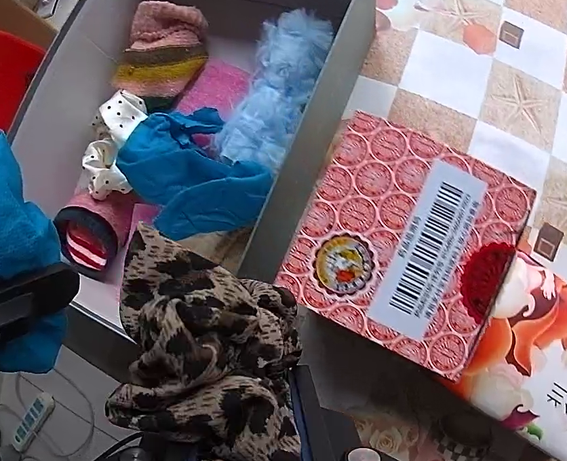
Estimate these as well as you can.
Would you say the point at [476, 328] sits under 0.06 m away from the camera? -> no
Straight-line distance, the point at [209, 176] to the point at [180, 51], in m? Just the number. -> 0.126
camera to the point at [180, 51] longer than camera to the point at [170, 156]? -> yes
